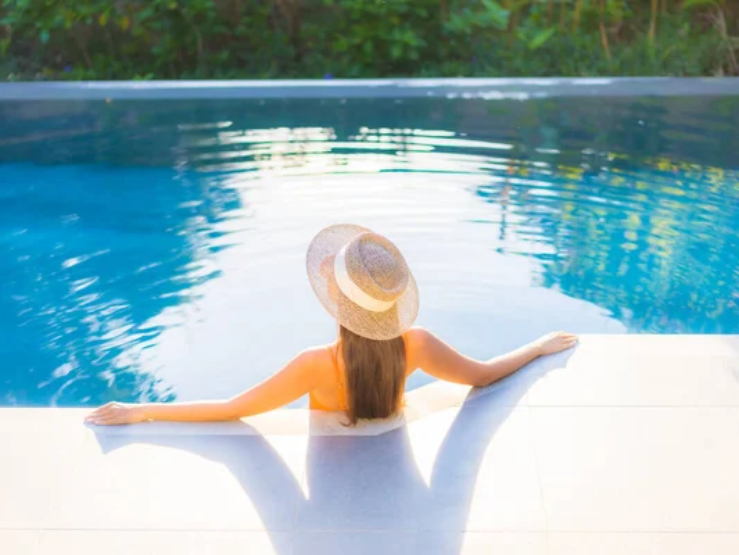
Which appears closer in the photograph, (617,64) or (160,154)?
(160,154)

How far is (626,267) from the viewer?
193 inches

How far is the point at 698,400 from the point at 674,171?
3699mm

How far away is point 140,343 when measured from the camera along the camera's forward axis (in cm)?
413

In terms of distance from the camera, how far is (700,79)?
316 inches

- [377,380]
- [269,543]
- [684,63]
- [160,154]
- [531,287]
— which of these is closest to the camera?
[269,543]

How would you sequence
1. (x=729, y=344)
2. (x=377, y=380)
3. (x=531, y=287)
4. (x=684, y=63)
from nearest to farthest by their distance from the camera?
(x=377, y=380), (x=729, y=344), (x=531, y=287), (x=684, y=63)

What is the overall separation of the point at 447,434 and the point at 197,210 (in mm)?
3318

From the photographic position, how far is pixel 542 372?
3.28m

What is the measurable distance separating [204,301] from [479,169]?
2.64 meters

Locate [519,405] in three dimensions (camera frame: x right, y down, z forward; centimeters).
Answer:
(51, 44, 306)

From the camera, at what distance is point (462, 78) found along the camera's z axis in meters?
8.35

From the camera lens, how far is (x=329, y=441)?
9.32 ft

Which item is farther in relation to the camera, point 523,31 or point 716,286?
point 523,31

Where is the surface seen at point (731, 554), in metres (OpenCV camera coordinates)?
(0.92, 0.70, 2.29)

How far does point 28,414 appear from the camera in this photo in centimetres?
303

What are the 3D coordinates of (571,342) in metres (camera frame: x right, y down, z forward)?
(0.78, 0.25, 3.48)

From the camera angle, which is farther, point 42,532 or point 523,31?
point 523,31

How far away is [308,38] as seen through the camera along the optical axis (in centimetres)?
951

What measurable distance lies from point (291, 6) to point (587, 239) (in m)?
5.35

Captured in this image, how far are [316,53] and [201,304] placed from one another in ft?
17.9

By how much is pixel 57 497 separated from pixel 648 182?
4752 mm

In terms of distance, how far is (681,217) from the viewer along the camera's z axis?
555 centimetres
